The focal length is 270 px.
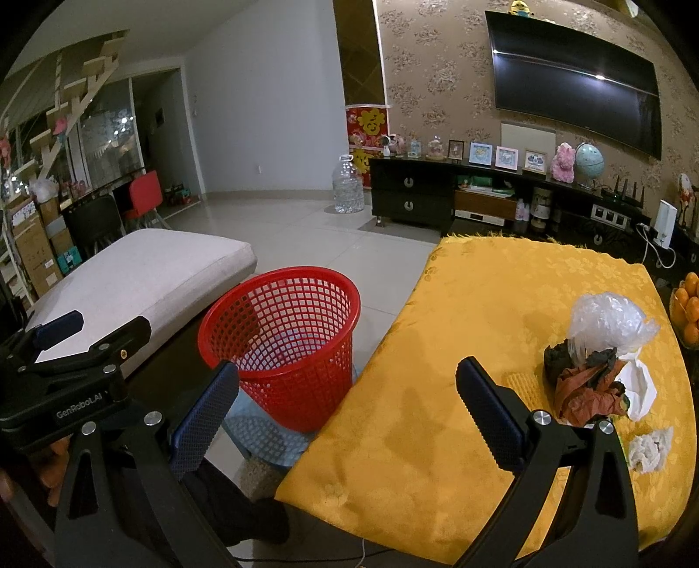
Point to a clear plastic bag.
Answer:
[610,319]

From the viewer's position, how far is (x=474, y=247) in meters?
0.545

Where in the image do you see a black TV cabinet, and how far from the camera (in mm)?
(481, 201), 1288 mm

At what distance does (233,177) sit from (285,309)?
3.030m

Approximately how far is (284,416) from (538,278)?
50.2 centimetres

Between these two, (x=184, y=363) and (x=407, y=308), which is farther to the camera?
(x=184, y=363)

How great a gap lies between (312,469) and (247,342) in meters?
0.234

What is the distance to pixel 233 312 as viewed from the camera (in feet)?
1.218

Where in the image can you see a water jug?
(347, 185)

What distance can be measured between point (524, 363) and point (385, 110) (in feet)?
6.181

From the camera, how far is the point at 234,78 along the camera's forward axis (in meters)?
2.008

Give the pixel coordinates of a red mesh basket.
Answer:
[284, 341]

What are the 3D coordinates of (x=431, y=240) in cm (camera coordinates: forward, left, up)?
(147.1, -47.8, 27.0)

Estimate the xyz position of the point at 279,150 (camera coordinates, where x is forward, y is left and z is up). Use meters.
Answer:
(2.282, 0.646, 1.315)

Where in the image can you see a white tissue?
(640,389)

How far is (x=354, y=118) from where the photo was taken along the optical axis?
68.41 inches

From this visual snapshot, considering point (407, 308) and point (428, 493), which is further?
point (407, 308)

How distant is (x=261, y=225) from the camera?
198.2 centimetres

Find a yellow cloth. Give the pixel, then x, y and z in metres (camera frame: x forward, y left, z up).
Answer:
[503,314], at (0.364, -0.239, -0.041)

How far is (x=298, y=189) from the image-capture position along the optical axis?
2432 millimetres

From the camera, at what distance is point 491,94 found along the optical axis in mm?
1182

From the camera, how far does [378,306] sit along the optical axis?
1.045 metres

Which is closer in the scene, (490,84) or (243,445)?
(243,445)
